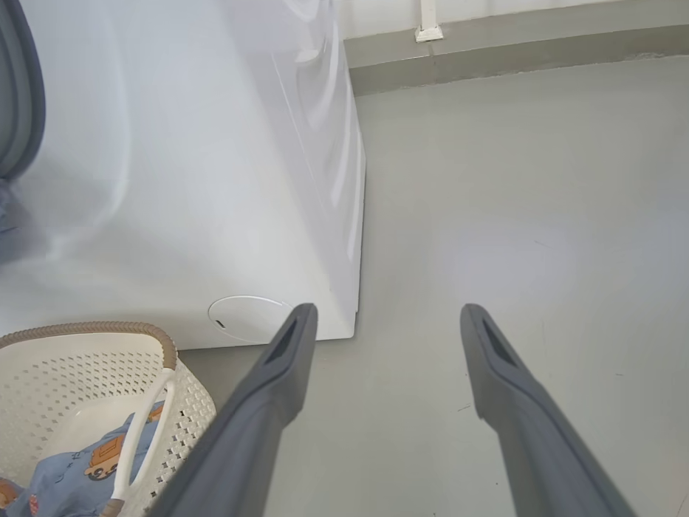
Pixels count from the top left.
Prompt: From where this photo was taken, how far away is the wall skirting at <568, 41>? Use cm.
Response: 77.7cm.

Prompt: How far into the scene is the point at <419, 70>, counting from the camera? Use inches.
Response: 33.1in.

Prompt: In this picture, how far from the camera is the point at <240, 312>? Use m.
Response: 0.417m.

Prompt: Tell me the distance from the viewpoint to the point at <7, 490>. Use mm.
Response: 397mm.

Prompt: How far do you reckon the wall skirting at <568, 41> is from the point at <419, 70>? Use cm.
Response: 34.4cm.

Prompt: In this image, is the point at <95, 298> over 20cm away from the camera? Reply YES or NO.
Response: YES.

